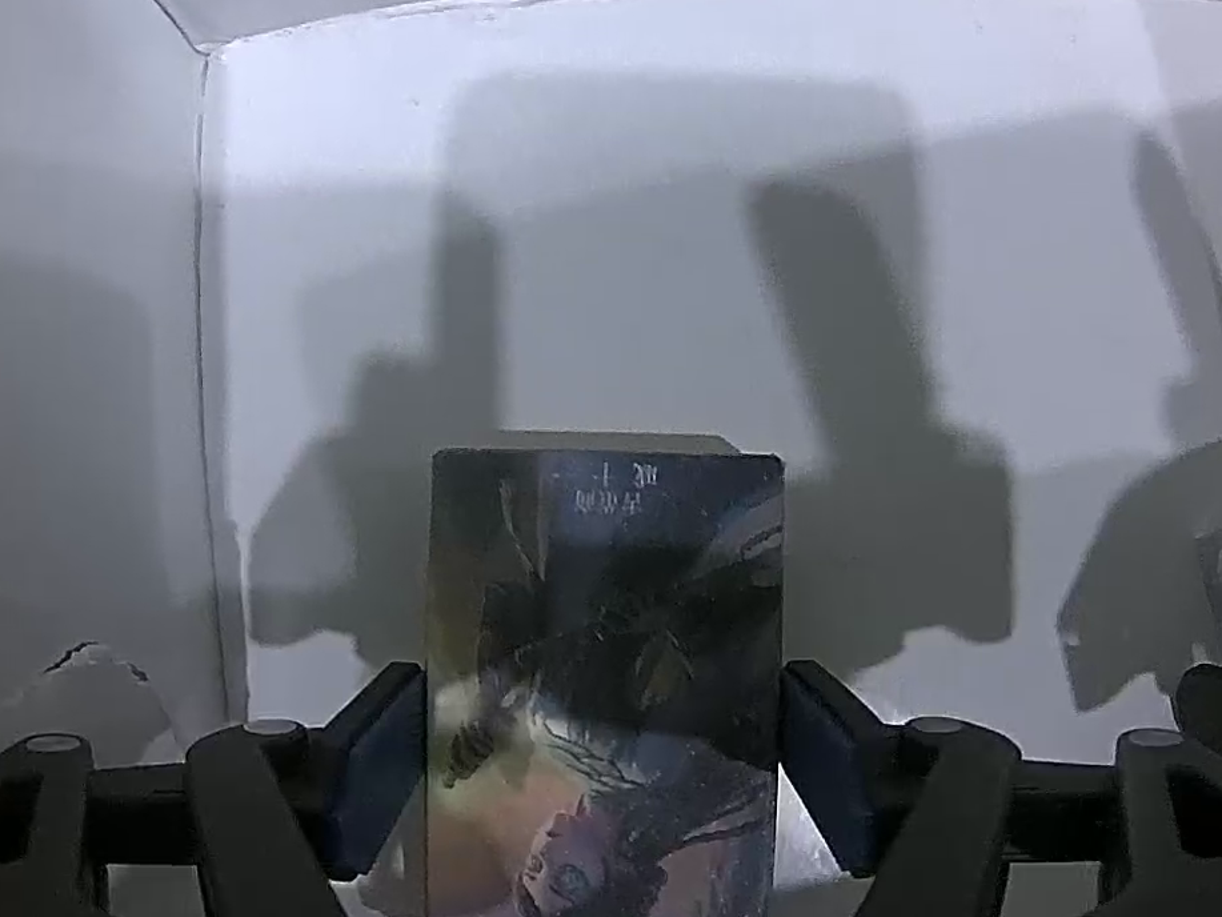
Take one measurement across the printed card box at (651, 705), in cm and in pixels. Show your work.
Physical size ≈ 4.9 cm
Opposite edges: (432, 701), (775, 708)
Size in the image = √((775 - 432)² + (708 - 701)²) = 343 px
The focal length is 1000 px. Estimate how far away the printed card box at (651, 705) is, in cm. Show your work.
Depth = focal length · physical size / size in the image = 1000 · 4.9 / 343 = 14.3 cm
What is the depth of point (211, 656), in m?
0.178
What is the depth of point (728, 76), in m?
0.188
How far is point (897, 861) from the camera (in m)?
0.077
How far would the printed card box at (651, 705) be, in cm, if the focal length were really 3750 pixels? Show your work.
Depth = focal length · physical size / size in the image = 3750 · 4.9 / 343 = 53.6 cm
